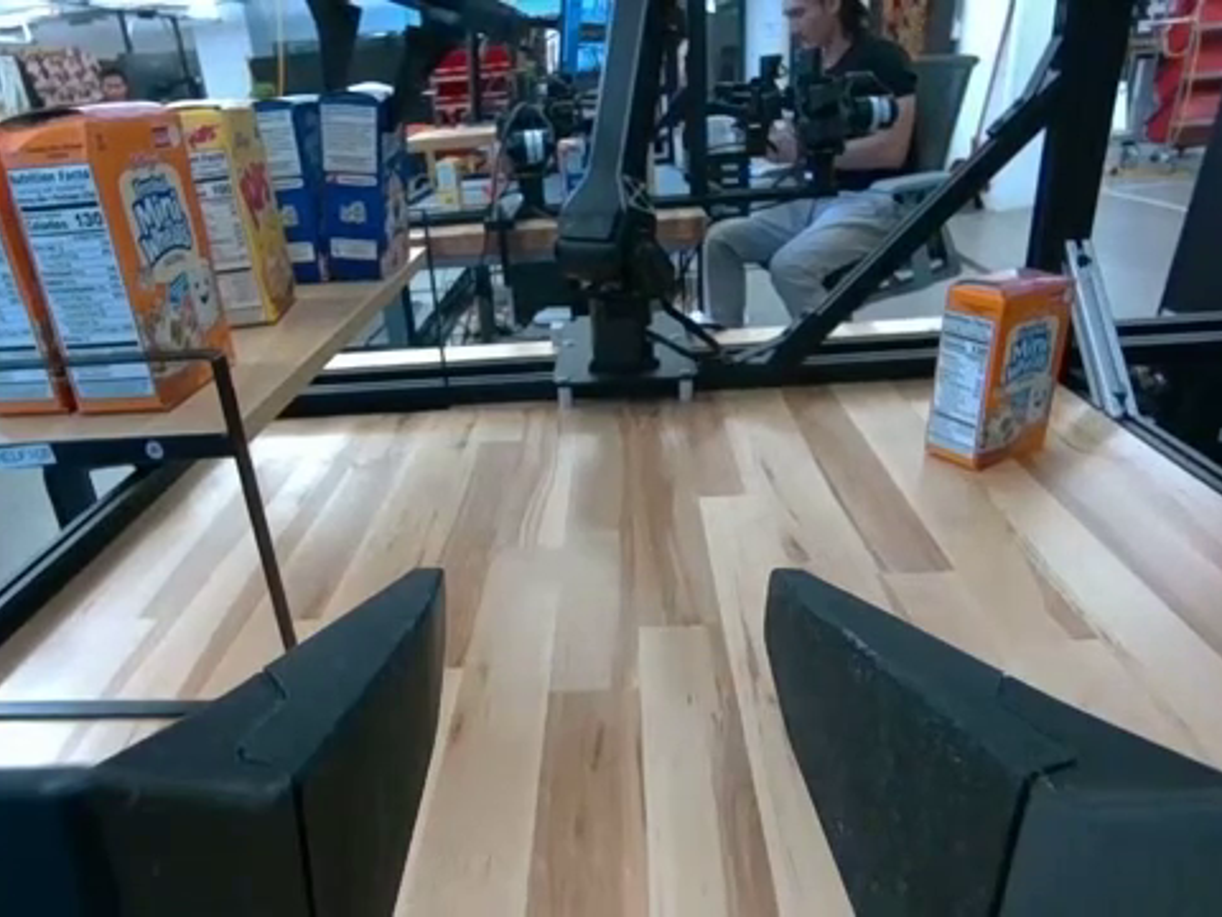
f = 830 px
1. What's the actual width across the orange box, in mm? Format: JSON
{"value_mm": 83}
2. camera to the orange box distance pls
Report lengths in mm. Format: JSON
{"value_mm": 527}
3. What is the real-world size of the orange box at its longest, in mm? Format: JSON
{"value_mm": 130}
